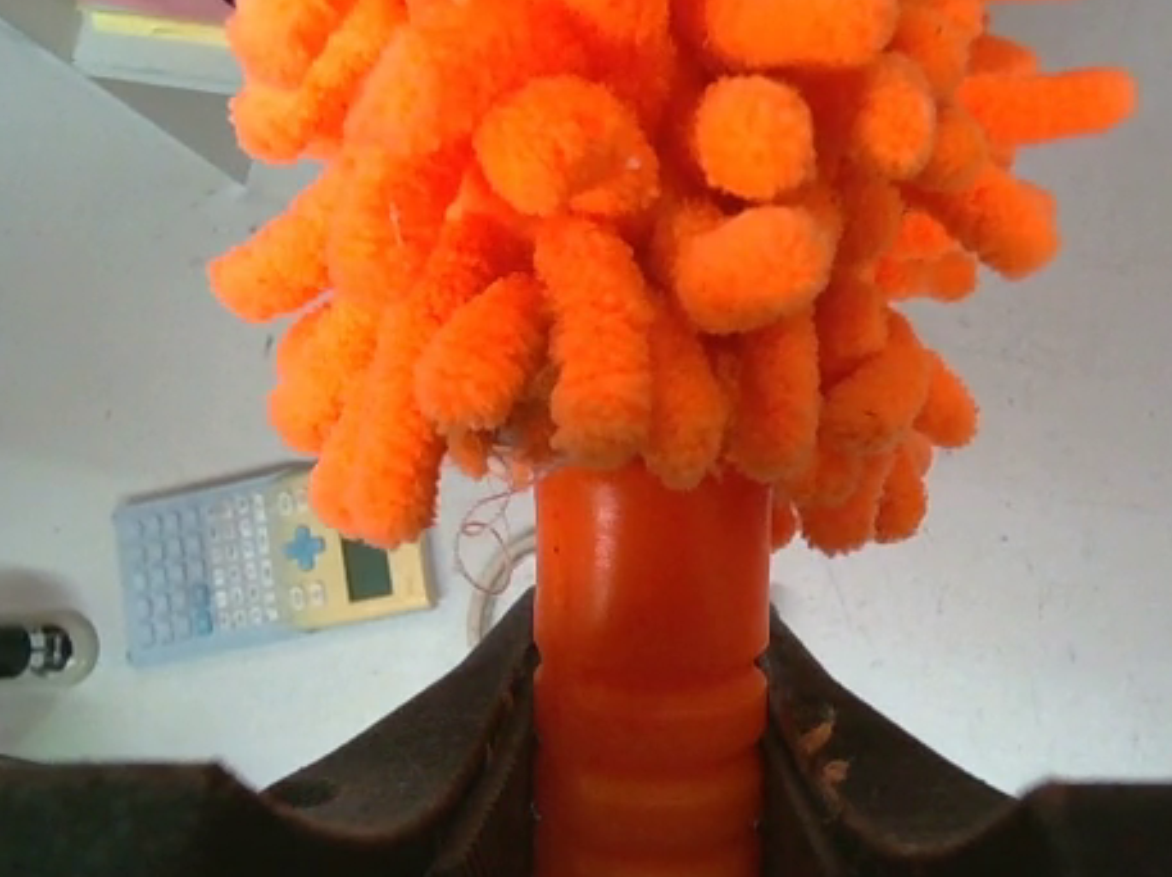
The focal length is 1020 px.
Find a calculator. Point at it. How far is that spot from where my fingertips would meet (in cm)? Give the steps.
Where the fingertips would meet: pixel (653, 616), depth ≈ 14.9 cm
Calculator: pixel (232, 565), depth ≈ 49.3 cm
Ahead = object depth - fingertip depth = 49.3 - 14.9 = 34.4 cm
Right of the fingertips ≈ -20.9 cm
Down from the fingertips ≈ 1.5 cm
Total distance = √(ahead² + right² + down²) = √(34.4² + (-20.9)² + 1.5²) = 40.3 cm
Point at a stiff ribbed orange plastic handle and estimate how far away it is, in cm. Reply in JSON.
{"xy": [652, 575], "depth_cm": 10.2}
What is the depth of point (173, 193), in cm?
53.9
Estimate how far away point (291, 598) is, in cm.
48.6
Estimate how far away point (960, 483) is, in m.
0.449
